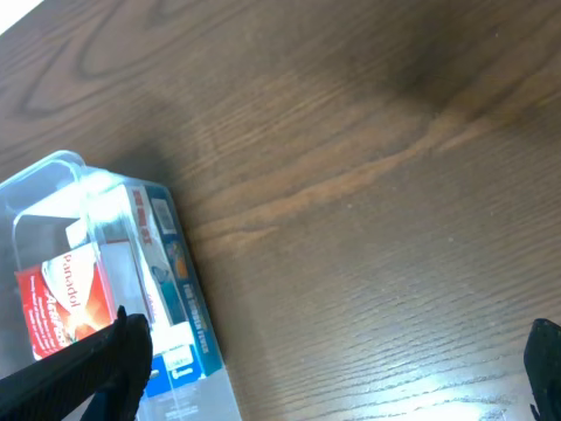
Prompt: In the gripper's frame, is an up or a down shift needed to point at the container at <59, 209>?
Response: Down.

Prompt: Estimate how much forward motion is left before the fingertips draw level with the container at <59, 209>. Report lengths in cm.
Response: 22.0 cm.

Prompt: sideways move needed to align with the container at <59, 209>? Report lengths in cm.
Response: Left by 24.1 cm.

